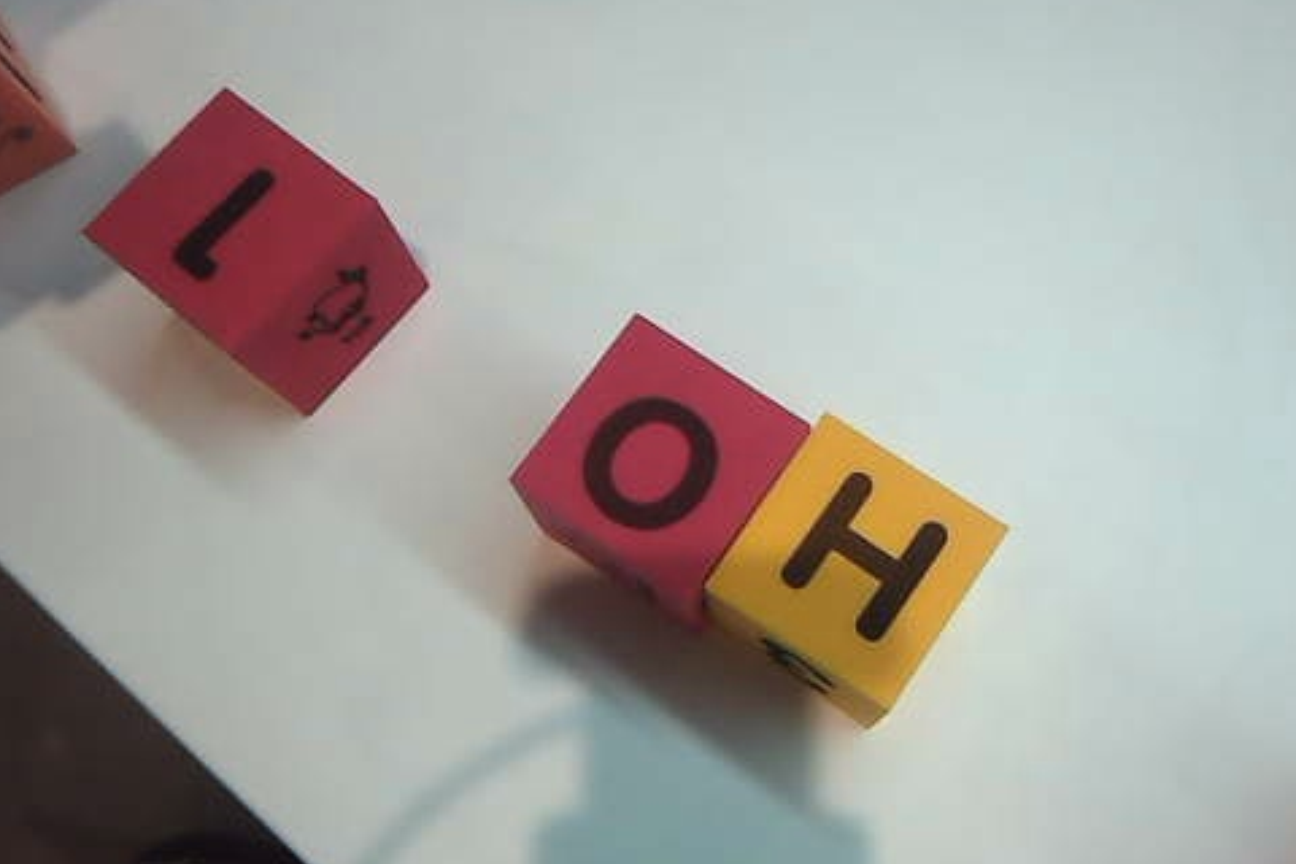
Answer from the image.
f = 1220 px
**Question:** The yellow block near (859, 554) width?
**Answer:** approx. 1.9 in

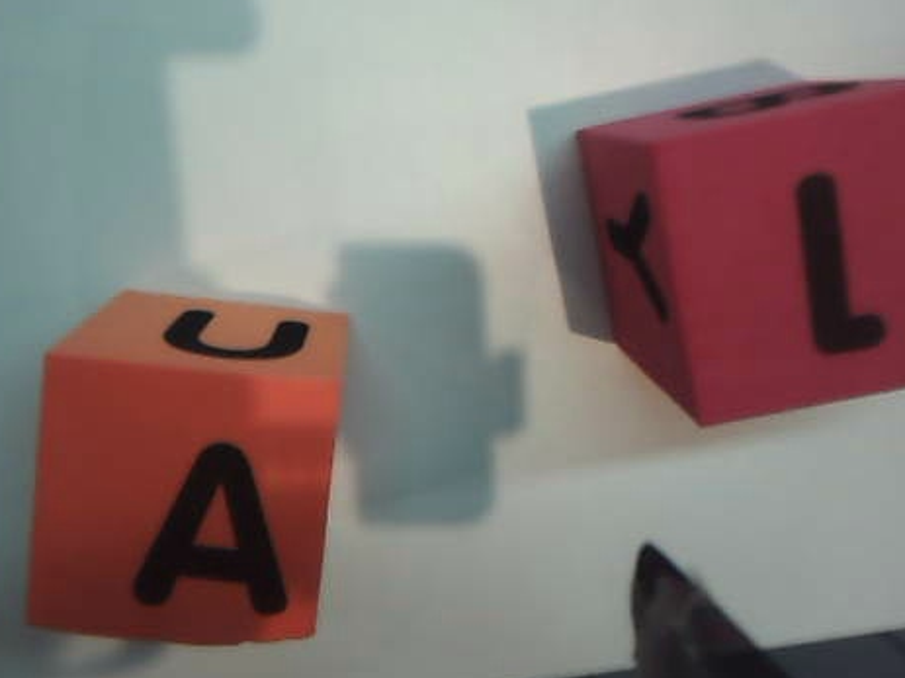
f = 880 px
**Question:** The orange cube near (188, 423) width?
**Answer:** approx. 2.0 in

